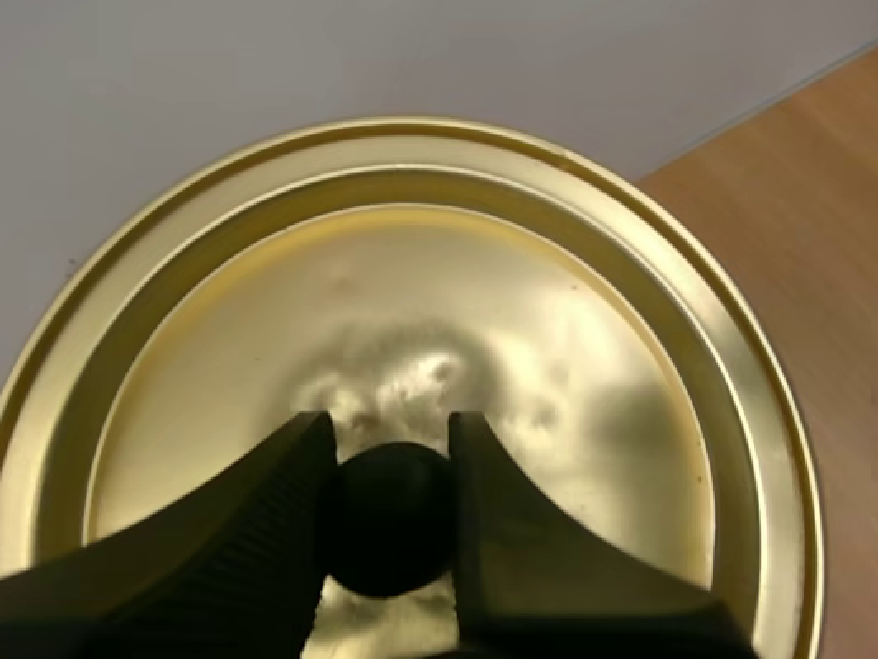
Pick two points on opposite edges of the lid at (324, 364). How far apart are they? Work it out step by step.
True size ~ 15.7 cm
Edges: (37, 333), (798, 417)
Size in pixels = sqrt((798 - 37)**2 + (417 - 333)**2) = 766 px
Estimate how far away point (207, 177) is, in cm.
14.2
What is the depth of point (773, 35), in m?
0.371
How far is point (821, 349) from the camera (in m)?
0.353
